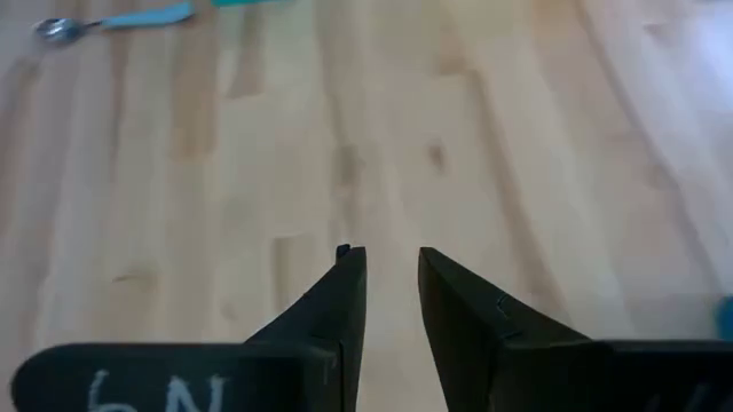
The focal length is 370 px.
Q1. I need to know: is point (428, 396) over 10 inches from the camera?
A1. No

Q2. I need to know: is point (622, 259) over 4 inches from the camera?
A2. Yes

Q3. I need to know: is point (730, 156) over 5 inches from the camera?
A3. Yes

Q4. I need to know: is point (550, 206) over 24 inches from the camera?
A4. No

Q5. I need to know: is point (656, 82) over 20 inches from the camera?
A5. No

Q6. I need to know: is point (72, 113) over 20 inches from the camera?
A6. No

